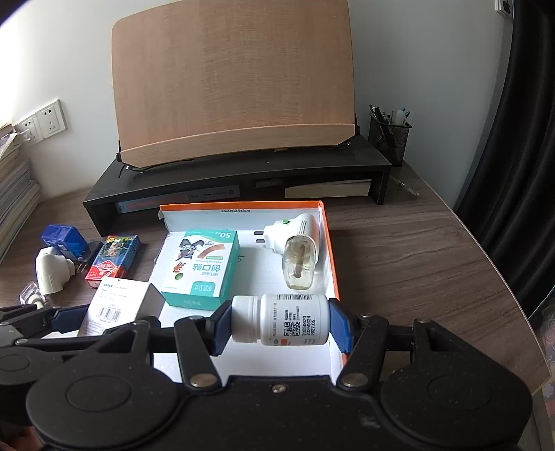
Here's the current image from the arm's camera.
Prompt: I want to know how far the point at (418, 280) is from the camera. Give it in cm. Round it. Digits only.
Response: 29

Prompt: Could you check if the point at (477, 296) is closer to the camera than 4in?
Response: no

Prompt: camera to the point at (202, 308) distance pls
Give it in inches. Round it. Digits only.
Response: 11

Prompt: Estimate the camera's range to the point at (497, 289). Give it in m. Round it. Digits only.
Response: 0.27

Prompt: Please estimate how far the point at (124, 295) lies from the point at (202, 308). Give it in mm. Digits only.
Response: 112

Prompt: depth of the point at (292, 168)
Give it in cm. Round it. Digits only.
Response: 35

